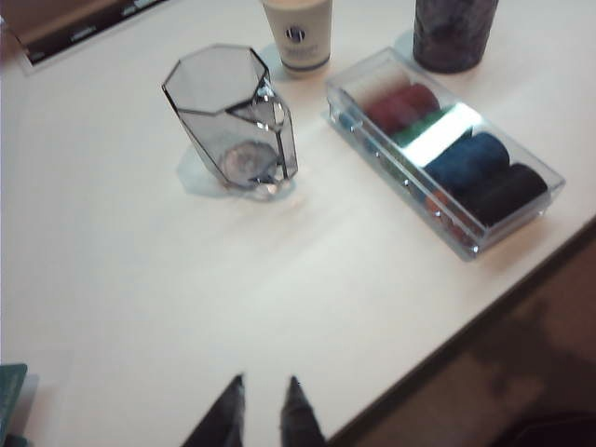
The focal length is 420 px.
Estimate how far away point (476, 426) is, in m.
0.949
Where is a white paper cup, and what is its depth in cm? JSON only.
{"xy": [299, 22], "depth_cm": 39.4}
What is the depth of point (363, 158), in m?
0.389
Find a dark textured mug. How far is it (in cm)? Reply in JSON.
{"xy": [452, 28], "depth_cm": 39.0}
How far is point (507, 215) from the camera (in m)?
0.291
